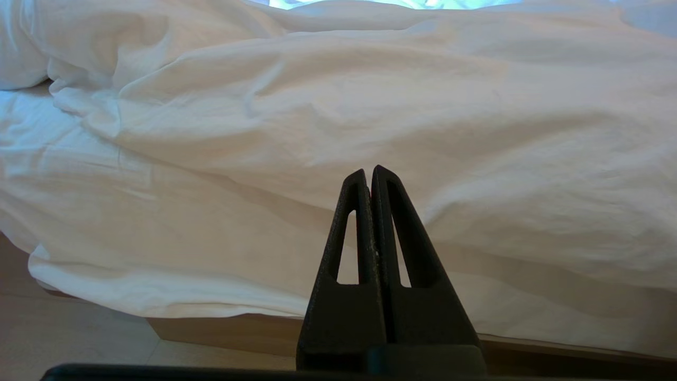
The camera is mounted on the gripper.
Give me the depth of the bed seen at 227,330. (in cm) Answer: 68.3 cm
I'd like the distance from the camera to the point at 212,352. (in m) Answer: 0.767 m
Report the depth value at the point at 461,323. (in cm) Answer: 7.6 cm
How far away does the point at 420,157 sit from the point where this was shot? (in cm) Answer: 30.2 cm
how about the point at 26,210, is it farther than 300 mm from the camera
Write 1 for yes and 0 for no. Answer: 1
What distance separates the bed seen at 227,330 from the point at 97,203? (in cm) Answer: 35.2 cm
